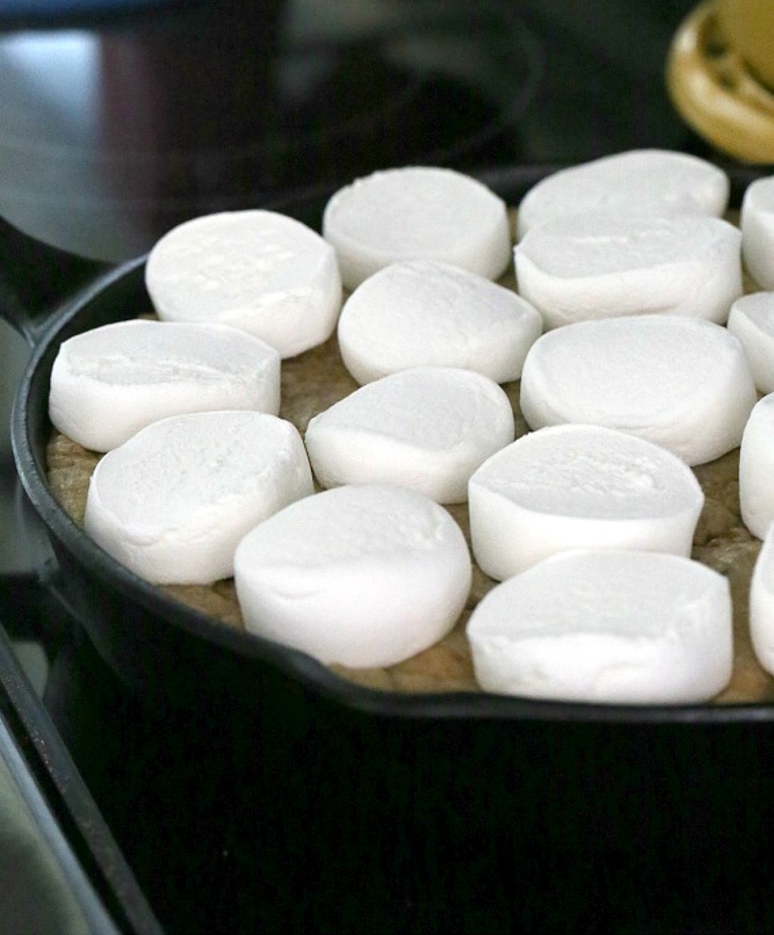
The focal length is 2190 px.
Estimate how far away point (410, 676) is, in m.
0.324
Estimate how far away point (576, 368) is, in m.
0.370
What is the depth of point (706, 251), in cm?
39.4
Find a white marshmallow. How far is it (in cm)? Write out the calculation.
Location: (606, 631)
Edges: (467, 634), (731, 626)
Span in the image = √((731 − 467)² + (634 − 626)²) = 264 px
Real span ≈ 3.7 cm
Depth = focal length × real span / span in the image = 2190 × 3.7 / 264 = 30.7 cm
